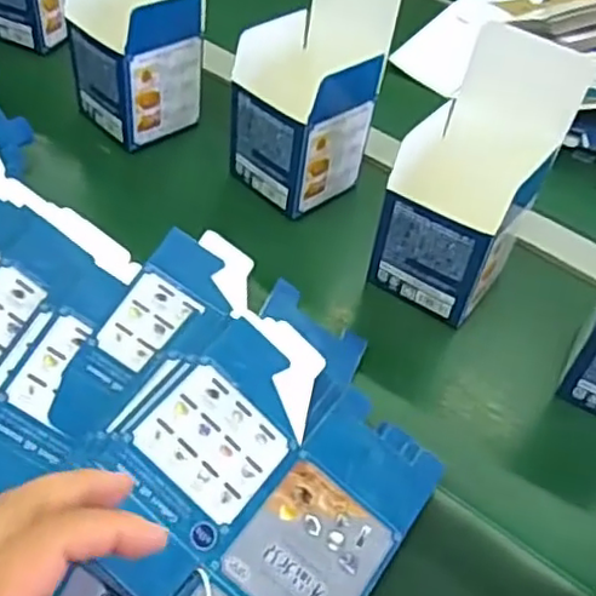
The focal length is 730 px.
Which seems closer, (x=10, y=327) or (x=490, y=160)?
(x=10, y=327)

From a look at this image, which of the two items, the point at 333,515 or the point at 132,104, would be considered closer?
the point at 333,515

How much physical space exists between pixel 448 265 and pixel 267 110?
0.188 metres

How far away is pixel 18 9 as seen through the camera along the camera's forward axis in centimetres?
72.6

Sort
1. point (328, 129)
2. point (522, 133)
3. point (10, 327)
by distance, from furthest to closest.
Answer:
1. point (328, 129)
2. point (522, 133)
3. point (10, 327)

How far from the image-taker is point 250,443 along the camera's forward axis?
0.414 metres

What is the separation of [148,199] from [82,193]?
0.061 meters

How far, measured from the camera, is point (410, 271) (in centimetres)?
55.0

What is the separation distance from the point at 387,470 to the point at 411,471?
1.6 centimetres

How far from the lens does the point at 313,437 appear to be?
0.433 meters

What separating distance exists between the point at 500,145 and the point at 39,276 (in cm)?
32.6

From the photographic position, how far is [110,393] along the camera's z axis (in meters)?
0.417

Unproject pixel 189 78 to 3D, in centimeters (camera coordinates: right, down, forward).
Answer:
(-9.6, -19.2, 65.2)

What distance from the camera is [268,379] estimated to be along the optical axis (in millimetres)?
437

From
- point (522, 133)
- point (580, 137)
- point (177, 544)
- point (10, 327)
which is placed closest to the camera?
point (177, 544)

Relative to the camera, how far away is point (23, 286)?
0.434 metres

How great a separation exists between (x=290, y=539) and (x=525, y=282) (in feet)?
1.125

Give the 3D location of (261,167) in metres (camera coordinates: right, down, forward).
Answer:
(-0.031, -0.108, 0.617)

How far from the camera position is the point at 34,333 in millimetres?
419

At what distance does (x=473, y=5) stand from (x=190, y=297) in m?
0.542

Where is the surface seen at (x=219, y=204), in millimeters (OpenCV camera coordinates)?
(-69, -81, 643)

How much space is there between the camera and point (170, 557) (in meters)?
0.373
